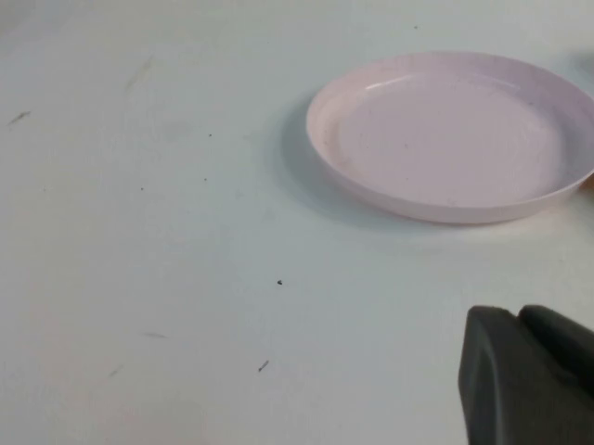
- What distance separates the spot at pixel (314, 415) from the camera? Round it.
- 9 inches
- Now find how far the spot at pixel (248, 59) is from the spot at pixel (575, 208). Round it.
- 12 inches
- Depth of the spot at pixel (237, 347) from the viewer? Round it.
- 10 inches
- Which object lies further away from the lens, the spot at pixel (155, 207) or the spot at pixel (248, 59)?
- the spot at pixel (248, 59)
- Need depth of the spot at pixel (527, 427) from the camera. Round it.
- 3 inches
